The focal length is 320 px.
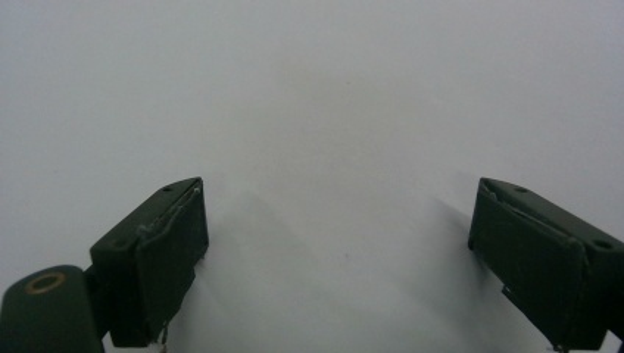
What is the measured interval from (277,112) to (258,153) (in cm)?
2.0

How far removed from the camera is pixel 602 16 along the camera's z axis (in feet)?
0.499

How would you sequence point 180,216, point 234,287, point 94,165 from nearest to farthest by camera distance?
point 180,216 < point 234,287 < point 94,165

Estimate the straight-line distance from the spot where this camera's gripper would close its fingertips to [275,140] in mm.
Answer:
30

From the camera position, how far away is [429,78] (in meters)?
0.132

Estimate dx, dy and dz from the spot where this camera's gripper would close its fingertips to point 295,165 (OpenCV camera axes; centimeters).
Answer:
(-1.5, -1.0, 0.2)

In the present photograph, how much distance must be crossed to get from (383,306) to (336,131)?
0.063 meters

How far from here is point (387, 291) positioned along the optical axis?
9.5 cm

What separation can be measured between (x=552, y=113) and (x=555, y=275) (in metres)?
0.090

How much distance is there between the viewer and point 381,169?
4.45 inches

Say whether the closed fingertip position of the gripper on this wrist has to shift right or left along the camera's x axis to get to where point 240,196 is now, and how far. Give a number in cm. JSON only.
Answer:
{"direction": "left", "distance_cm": 3.3}

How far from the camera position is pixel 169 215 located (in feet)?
0.235

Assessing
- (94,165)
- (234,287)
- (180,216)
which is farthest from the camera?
(94,165)

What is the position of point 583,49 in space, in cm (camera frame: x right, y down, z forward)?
(12.1, -5.7, 14.2)

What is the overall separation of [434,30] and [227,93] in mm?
98

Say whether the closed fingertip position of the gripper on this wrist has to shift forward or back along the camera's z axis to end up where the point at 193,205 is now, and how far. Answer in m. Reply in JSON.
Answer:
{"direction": "back", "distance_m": 0.032}

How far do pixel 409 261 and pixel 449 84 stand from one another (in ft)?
0.250

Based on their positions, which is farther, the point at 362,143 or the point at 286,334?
the point at 362,143

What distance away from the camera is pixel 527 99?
128mm

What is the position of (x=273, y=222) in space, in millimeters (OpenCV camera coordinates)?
(-13, 15, 105)

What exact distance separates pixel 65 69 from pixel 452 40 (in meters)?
0.172

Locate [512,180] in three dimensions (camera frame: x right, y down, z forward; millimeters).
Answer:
(70, 1, 111)

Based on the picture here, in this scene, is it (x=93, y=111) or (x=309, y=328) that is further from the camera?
(x=93, y=111)

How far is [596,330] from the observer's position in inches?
2.34

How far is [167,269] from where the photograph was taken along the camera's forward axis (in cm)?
6.9

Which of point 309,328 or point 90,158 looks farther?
point 90,158

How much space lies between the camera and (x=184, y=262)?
7.6cm
